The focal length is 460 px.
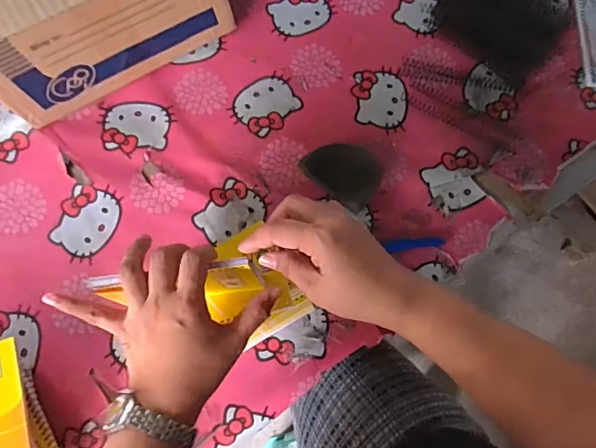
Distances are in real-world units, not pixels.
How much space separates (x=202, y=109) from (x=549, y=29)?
0.471 meters

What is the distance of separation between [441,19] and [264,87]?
25.4cm

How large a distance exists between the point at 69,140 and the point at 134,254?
0.276 meters

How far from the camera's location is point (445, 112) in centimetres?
57.1

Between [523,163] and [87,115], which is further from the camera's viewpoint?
[87,115]

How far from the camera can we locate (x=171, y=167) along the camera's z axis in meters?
0.582

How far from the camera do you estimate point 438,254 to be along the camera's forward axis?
0.518 meters

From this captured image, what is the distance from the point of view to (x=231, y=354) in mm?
375

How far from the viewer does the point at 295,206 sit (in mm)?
370

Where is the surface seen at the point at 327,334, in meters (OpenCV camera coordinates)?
(0.033, 0.120, 0.500)

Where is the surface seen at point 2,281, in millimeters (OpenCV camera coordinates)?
(-325, 65, 553)

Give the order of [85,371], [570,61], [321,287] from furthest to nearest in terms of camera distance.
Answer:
[570,61], [85,371], [321,287]

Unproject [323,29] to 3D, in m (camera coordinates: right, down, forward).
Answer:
(0.037, -0.262, 0.629)

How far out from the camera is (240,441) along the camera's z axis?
1118mm

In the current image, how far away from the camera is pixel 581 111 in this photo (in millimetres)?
555

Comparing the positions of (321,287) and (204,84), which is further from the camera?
(204,84)

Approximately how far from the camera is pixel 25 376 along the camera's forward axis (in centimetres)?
51.2

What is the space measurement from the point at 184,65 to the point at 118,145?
5.40 inches

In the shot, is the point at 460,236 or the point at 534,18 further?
the point at 534,18

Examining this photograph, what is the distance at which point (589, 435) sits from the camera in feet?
0.968

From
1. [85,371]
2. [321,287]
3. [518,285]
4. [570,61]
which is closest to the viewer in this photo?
[321,287]

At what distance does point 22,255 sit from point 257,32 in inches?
15.57

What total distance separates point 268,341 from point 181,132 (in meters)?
0.281
